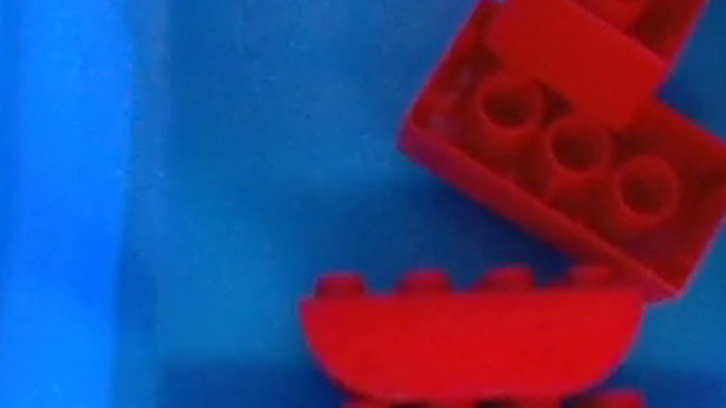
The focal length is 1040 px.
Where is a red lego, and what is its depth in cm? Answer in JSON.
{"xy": [637, 197], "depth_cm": 20.9}
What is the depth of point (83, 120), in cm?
15.7
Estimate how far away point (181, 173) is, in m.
0.22
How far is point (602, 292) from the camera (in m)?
0.19
